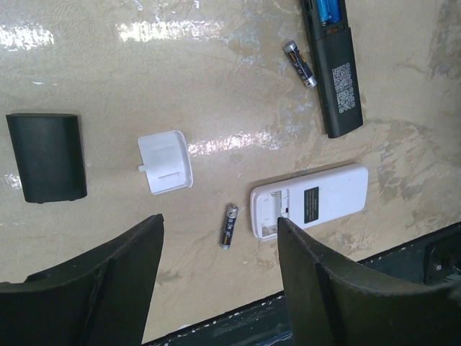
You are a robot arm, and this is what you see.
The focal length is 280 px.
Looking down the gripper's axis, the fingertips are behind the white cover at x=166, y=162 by 7.7 cm.
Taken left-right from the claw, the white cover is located 4.6 cm to the left.
